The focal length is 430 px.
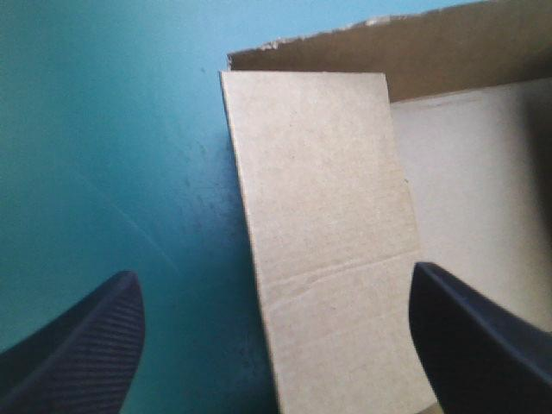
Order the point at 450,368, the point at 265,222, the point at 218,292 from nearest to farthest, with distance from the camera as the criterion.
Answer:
the point at 450,368, the point at 265,222, the point at 218,292

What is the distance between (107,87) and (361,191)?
0.195 meters

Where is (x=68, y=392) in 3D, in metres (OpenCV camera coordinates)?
(-0.038, 0.038, 0.079)

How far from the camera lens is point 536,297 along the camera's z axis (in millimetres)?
304

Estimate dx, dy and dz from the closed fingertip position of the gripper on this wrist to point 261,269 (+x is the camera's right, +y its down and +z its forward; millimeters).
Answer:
(-6, 4, 59)

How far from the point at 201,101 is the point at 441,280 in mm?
235

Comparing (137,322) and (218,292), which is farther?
(218,292)

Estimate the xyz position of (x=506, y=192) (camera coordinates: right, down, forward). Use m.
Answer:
(0.169, 0.005, 0.311)

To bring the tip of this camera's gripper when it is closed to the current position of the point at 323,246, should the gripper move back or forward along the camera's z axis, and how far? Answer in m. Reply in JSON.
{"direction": "forward", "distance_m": 0.075}

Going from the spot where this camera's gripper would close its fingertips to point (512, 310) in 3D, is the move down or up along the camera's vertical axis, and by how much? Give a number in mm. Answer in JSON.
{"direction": "down", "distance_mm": 56}

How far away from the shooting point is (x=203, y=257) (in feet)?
0.959

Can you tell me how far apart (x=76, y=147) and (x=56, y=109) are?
3.0 cm

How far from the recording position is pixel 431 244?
0.993 feet

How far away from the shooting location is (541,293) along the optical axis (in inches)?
11.98

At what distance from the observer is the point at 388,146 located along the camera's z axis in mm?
226

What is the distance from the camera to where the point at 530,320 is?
0.302 metres

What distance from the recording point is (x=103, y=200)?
29.2 cm

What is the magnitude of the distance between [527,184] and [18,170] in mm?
357

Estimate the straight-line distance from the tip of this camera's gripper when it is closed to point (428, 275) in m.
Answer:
0.041

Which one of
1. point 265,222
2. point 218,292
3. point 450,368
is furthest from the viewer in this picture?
point 218,292

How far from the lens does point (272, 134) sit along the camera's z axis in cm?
19.2

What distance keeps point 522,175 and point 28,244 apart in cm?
34.8

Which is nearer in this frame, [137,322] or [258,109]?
[137,322]

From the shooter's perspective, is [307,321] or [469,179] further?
[469,179]

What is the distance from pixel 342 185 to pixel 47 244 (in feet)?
0.670

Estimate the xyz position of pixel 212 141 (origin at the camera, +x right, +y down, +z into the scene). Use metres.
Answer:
(-0.042, -0.031, 0.301)

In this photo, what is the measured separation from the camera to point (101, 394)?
0.094 meters
